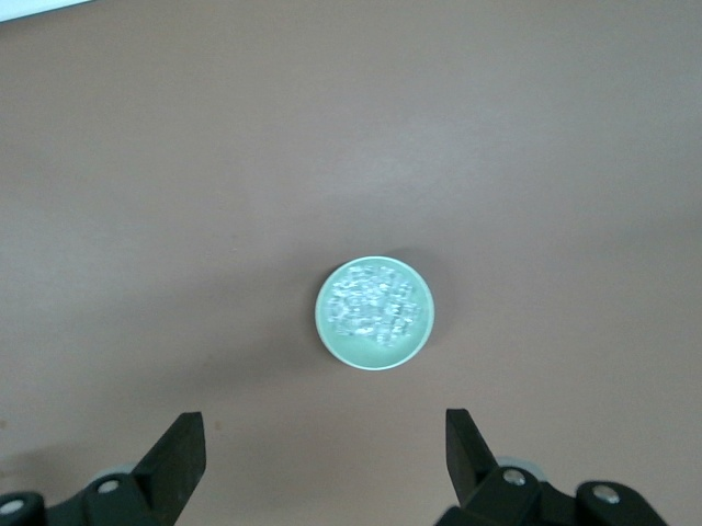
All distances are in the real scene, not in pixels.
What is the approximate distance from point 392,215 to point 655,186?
334 millimetres

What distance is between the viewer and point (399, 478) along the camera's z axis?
571 mm

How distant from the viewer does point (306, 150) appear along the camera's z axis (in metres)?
0.518

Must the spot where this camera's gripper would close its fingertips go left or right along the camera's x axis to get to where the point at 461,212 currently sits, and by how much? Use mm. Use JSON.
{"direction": "right", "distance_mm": 145}

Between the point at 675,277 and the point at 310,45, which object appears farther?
the point at 675,277

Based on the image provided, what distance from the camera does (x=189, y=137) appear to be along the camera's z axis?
514 millimetres

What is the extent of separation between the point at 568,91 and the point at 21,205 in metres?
0.688

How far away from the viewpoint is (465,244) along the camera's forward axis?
21.02 inches

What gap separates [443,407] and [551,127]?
1.247 ft

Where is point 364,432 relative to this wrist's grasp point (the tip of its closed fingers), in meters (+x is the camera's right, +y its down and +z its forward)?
(0.026, 0.163, 0.398)

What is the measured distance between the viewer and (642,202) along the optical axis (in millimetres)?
530

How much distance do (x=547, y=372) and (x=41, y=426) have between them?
67.2cm

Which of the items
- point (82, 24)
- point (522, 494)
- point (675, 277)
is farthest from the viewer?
point (675, 277)

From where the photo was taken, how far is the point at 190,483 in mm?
136

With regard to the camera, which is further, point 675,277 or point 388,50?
point 675,277

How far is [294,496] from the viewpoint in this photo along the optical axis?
0.572 m

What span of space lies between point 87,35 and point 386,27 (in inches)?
13.99

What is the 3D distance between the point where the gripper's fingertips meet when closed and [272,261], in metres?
0.385

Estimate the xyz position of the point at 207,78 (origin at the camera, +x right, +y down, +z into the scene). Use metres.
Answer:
(-0.175, -0.224, 0.506)

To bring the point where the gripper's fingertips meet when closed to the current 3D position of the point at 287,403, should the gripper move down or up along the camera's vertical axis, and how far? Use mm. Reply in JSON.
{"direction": "down", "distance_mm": 123}

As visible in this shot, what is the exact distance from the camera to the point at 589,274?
0.541 meters

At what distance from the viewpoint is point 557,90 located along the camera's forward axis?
513mm

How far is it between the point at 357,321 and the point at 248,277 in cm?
14.7

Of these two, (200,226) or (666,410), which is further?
(666,410)

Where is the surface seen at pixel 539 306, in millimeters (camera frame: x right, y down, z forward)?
(239, 54, 545)

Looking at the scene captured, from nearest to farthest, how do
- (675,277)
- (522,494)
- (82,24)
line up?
(522,494) → (82,24) → (675,277)

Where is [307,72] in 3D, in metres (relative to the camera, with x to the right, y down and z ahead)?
(-0.055, -0.230, 0.507)
